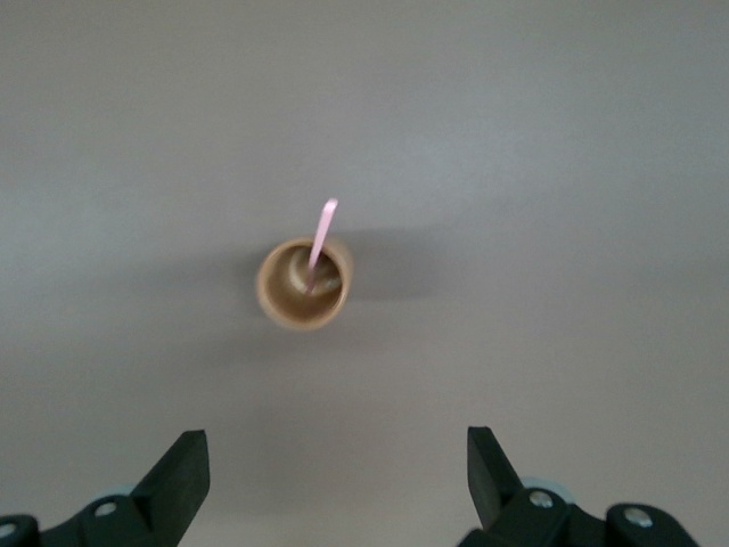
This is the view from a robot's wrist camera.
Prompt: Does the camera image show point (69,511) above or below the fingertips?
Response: below

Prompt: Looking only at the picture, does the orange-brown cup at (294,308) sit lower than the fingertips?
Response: no

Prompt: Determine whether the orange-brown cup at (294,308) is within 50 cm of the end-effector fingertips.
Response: yes

